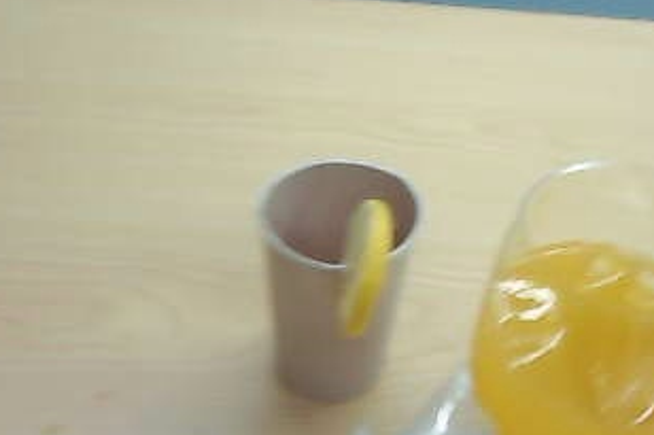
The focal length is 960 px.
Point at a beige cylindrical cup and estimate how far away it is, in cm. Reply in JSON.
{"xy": [328, 366], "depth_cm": 42.8}
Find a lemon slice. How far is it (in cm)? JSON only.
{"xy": [370, 223], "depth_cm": 37.3}
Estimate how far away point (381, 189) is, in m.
0.452
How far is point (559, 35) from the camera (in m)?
0.796
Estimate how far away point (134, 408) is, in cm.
43.1
